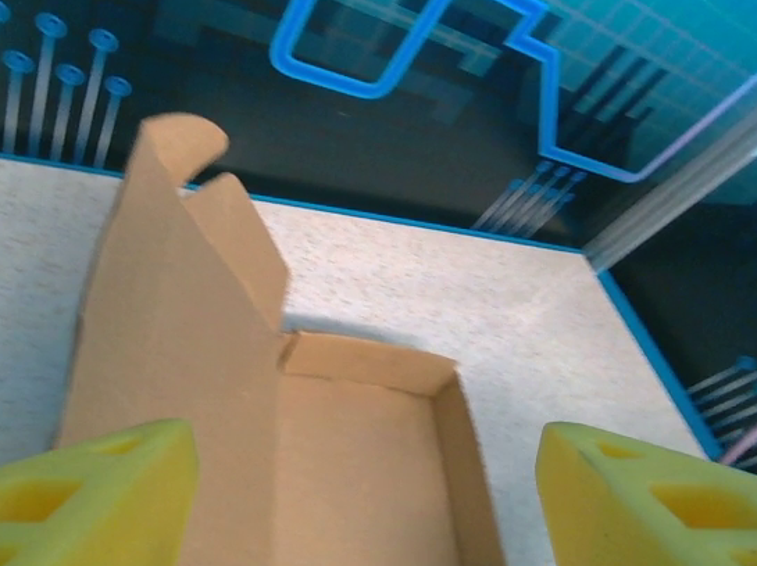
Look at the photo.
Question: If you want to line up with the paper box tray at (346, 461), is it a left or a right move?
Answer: Left.

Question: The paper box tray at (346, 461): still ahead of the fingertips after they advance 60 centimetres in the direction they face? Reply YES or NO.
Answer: NO.

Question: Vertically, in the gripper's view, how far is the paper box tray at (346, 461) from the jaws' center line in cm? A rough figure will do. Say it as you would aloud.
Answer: Twenty-eight centimetres down.

